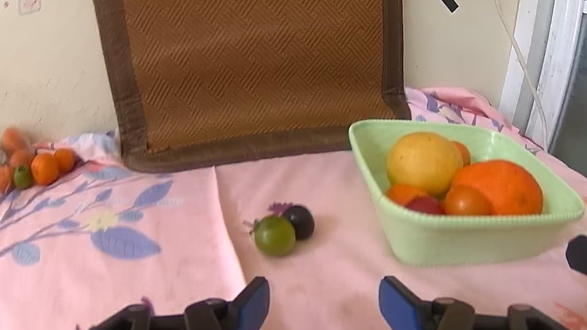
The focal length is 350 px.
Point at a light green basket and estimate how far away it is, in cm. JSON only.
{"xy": [481, 239], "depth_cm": 21.3}
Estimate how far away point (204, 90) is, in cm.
40.3
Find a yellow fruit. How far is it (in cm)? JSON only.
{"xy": [423, 162], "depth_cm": 26.0}
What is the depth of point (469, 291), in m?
0.218
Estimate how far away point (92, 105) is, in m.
0.363
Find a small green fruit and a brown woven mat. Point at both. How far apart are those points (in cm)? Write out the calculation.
Small green fruit: at (275, 236), depth ≈ 23.0 cm
Brown woven mat: at (251, 30), depth ≈ 37.7 cm
Offset across the image ≈ 23.5 cm
Depth offset = 37.7 - 23.0 = 14.7 cm
Straight-line distance = √(offset across the image² + depth offset²) = √(23.5² + 14.7²) = 27.7 cm
